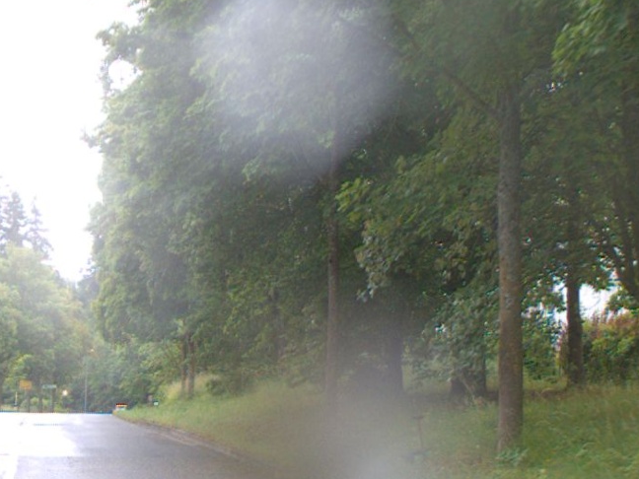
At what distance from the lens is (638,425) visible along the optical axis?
58.3ft

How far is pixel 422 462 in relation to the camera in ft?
60.7

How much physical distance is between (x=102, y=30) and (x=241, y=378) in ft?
70.0

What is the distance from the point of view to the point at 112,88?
39.8 m

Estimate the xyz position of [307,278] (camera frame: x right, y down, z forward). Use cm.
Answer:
(-26, 80, 3432)

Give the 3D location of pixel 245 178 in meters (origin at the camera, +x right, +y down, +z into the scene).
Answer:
(-1.42, -1.10, 30.47)

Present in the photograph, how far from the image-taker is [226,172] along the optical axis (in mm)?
28024

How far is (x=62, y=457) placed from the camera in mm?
24355

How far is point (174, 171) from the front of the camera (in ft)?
93.2

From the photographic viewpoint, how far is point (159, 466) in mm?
22382

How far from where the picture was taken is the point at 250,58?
20.9 metres

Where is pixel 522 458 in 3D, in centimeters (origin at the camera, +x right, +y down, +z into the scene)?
(219, 227, 1737)

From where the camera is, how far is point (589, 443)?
17.9 m
